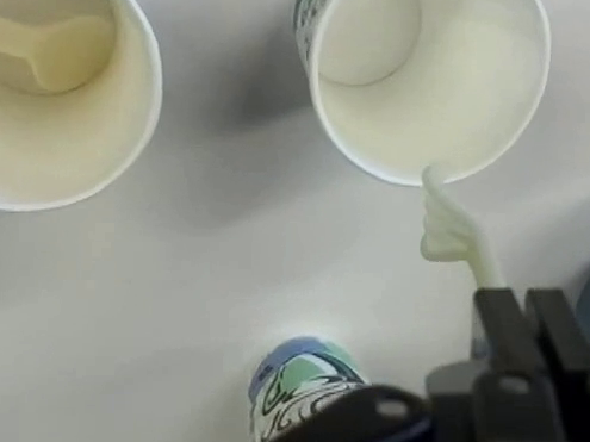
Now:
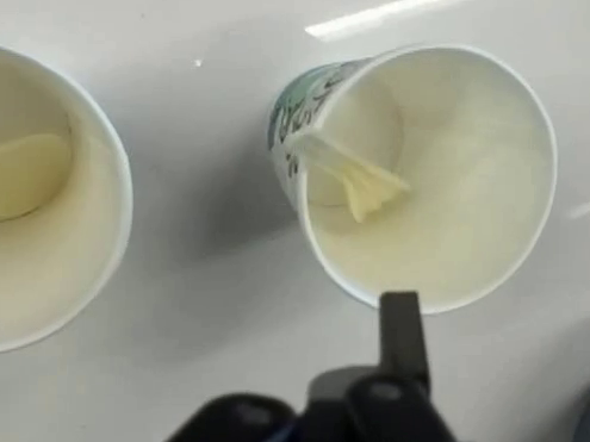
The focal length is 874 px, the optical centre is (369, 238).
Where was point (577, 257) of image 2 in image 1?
[586, 138]
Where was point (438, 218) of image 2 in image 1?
[445, 99]
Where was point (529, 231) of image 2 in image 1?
[522, 112]
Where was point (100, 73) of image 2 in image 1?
out of view
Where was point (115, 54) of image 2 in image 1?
out of view
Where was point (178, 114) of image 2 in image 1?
out of view
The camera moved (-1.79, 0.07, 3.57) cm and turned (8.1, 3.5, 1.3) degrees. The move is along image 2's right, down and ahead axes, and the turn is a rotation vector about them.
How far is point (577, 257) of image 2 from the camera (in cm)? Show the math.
In image 1: (586, 138)
Lens distortion: small
With the camera's turn undone = (586, 138) rotated by (-8.1, -3.5, -1.3) degrees = (528, 258)
Disparity in x = 528 − 577 = -49 px
Pixels from centre = 528 − 369 = 159 px
Depth = (focal length × move right − pixels from centre × move ahead) / disparity = (874 × (-1.79) − 159 × 3.57) / (-49) = (-1564.46 − 567.63) / (-49) = -2132.09 / (-49) = 43.5 cm
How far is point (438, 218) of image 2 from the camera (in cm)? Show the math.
In image 1: (445, 99)
Lens distortion: small
With the camera's turn undone = (445, 99) rotated by (-8.1, -3.5, -1.3) degrees = (389, 223)
Disparity in x = 389 − 438 = -49 px
Pixels from centre = 389 − 369 = 20 px
Depth = (focal length × move right − pixels from centre × move ahead) / disparity = (874 × (-1.79) − 20 × 3.57) / (-49) = (-1564.46 − 71.4) / (-49) = -1635.86 / (-49) = 33.4 cm
